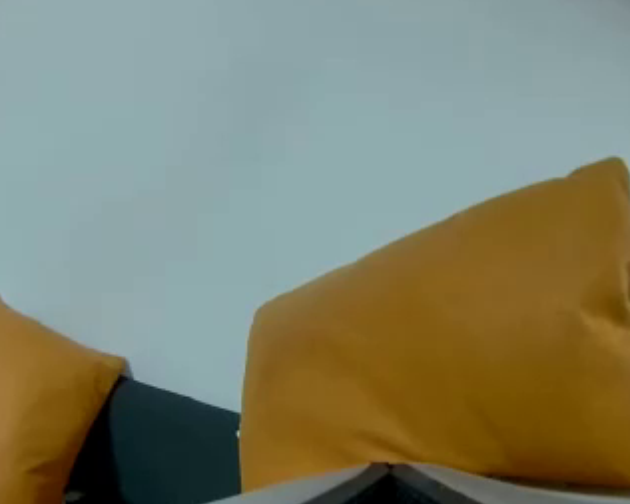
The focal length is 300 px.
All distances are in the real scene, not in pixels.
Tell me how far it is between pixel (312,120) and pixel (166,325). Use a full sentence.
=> The vector from pixel (312,120) to pixel (166,325) has a length of 554 mm.
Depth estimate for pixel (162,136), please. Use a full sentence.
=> Relative to the camera, pixel (162,136) sits at a depth of 698 mm.
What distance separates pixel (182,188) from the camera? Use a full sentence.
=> From where the picture was taken, pixel (182,188) is about 685 mm away.
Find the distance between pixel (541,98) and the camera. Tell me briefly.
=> Measured from the camera, pixel (541,98) is 631 mm away.
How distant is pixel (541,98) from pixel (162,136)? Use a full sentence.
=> The actual distance between pixel (162,136) and pixel (541,98) is close to 923 mm.
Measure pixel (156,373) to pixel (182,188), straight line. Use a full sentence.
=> A string stretched from pixel (156,373) to pixel (182,188) would measure 426 mm.
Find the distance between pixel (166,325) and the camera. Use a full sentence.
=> The estimated depth of pixel (166,325) from the camera is 672 mm.
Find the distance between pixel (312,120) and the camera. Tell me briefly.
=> The camera is separated from pixel (312,120) by 670 mm.
